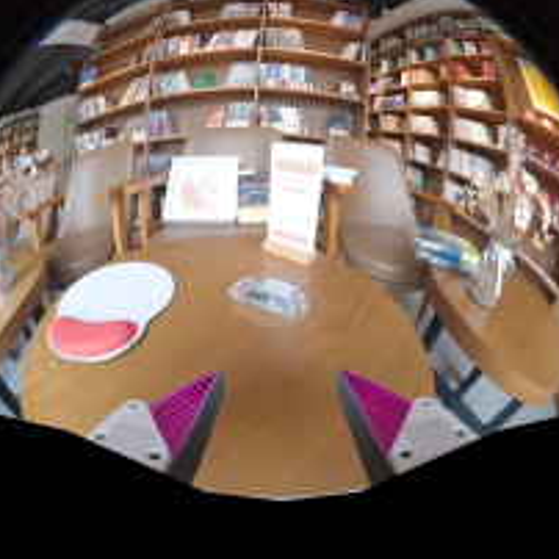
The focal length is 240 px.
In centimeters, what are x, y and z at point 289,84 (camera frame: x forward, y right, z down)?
(139.4, 6.8, -149.1)

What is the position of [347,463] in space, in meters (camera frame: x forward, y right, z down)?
(0.162, 0.060, 0.164)

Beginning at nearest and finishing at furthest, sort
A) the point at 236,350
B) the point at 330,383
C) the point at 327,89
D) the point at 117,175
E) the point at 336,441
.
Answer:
the point at 336,441 → the point at 330,383 → the point at 236,350 → the point at 117,175 → the point at 327,89

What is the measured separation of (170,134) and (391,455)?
7.155ft

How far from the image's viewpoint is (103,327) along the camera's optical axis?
0.829ft

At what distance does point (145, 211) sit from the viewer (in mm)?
771

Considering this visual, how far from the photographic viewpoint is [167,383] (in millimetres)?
223

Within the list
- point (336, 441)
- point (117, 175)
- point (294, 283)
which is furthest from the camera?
point (117, 175)

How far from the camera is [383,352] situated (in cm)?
28.1

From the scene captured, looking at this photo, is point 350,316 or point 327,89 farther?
point 327,89

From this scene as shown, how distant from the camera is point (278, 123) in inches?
62.46

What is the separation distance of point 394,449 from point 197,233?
851 mm

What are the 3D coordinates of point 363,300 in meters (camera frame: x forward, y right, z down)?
(0.375, 0.136, 0.033)

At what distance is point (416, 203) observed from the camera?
261.9 centimetres

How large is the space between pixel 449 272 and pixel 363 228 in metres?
0.546

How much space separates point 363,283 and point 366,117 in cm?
185.7

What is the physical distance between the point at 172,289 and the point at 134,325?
0.320 feet

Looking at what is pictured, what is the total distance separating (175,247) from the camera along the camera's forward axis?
0.495 m

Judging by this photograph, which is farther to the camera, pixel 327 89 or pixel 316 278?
pixel 327 89

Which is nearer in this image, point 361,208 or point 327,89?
point 361,208

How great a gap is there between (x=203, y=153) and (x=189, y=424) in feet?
3.591

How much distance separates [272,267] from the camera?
444 millimetres

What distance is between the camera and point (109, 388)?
19.8 cm
